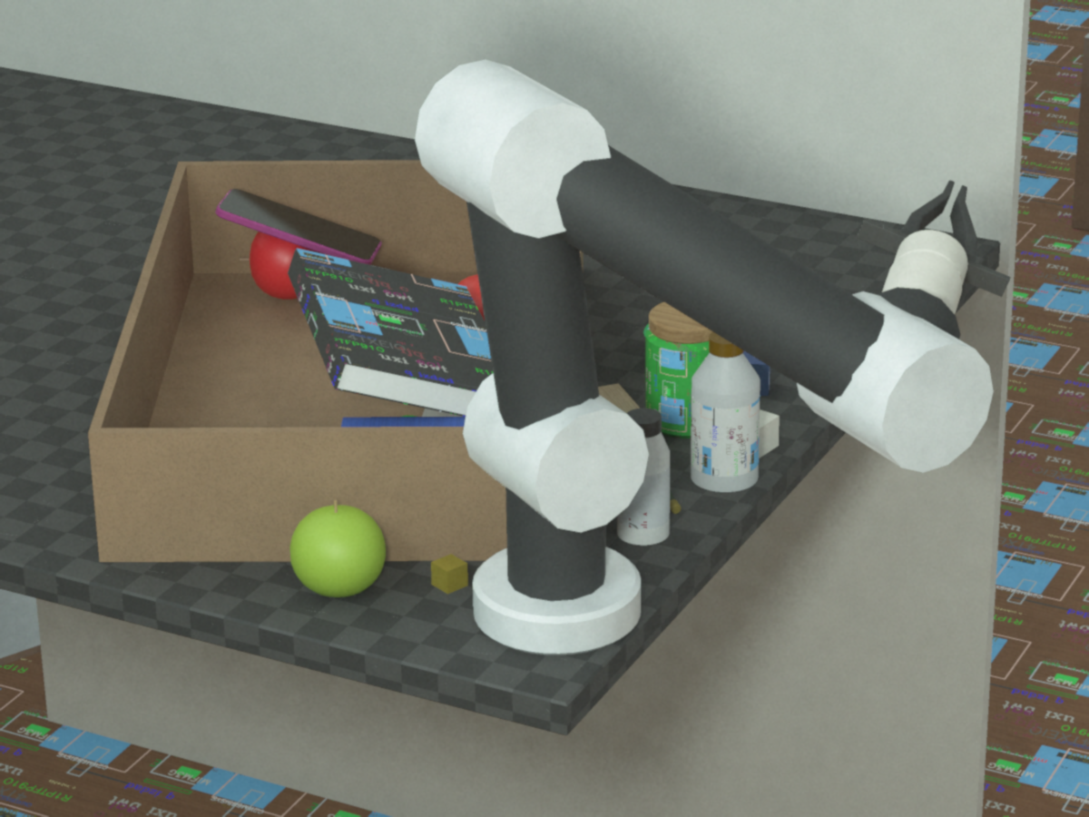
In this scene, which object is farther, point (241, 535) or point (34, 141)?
point (34, 141)

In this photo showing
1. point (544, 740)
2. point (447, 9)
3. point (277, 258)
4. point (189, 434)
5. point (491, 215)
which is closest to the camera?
point (491, 215)

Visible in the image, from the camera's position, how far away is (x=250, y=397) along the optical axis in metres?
2.829

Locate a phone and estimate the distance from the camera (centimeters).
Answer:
[298,227], 296.5 centimeters

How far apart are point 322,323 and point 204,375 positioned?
0.948ft

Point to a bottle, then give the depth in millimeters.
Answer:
(725,419), 2624 millimeters

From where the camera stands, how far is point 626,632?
2.431 metres

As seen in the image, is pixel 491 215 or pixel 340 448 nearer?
pixel 491 215

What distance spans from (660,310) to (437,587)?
0.376 meters

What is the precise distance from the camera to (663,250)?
7.377 feet

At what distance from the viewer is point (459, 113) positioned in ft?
7.374

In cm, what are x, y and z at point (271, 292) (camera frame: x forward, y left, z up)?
(299.9, 26.6, 11.3)

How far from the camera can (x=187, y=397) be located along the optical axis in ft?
9.287

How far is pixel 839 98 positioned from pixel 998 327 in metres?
0.289

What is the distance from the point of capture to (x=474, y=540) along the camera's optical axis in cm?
254.3

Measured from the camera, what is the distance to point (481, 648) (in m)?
2.422

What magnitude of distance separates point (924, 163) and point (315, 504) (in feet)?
2.971

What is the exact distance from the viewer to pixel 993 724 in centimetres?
402.8

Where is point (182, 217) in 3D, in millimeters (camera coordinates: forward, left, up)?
(3007, 354, 187)
